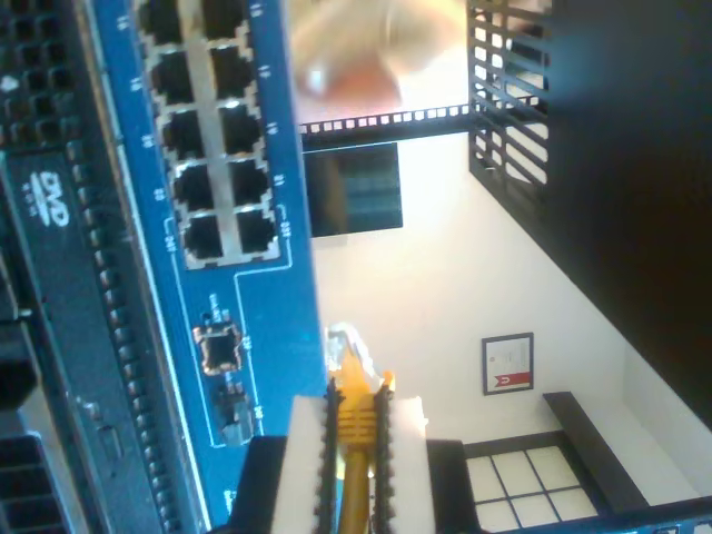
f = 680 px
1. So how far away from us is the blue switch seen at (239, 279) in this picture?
Measured from the camera, the blue switch seen at (239, 279) is 0.19 metres away.
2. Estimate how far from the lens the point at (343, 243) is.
The depth of the point at (343, 243) is 3.40 metres.
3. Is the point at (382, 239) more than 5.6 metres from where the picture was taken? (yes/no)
No
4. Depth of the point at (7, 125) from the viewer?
The depth at the point at (7, 125) is 0.15 metres.
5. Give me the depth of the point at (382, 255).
The estimated depth of the point at (382, 255) from the camera is 3.47 metres.
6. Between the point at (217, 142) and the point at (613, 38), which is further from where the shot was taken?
Measured from the camera, the farther of the point at (613, 38) and the point at (217, 142) is the point at (613, 38).
